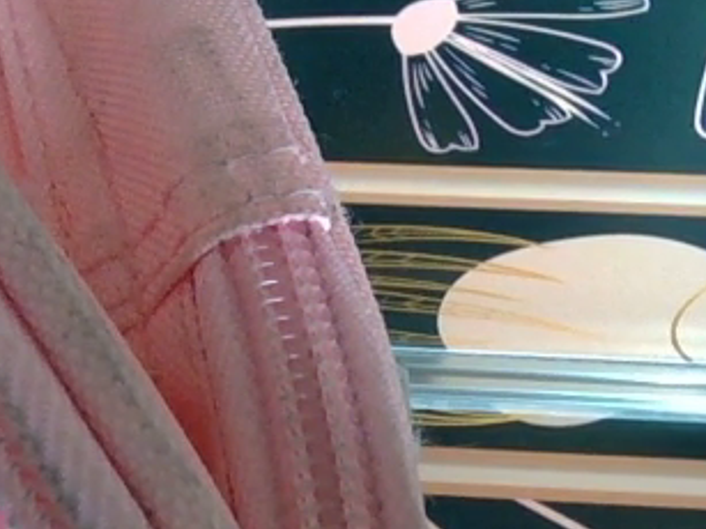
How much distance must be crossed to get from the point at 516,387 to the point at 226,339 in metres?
0.741

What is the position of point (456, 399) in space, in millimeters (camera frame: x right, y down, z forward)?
(90, 119, 797)

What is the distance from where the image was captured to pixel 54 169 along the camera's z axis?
0.094 meters

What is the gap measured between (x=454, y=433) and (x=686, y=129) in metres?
0.356

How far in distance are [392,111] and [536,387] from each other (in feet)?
1.170

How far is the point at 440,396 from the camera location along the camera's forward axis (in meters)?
0.798

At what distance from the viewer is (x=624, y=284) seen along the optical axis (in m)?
0.687

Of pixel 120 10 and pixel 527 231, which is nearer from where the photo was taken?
pixel 120 10

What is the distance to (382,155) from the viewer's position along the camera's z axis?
22.53 inches

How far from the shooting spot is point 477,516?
75.7 cm

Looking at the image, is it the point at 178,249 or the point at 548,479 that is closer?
the point at 178,249

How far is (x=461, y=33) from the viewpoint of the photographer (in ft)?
1.587

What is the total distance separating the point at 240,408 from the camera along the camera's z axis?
80 millimetres

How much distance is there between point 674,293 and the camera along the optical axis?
27.26 inches

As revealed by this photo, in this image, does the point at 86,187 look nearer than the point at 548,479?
Yes

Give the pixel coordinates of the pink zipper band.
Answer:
[134,451]

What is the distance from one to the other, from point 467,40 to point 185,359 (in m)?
0.427

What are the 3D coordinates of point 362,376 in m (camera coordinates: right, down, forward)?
(0.001, 0.010, 0.080)
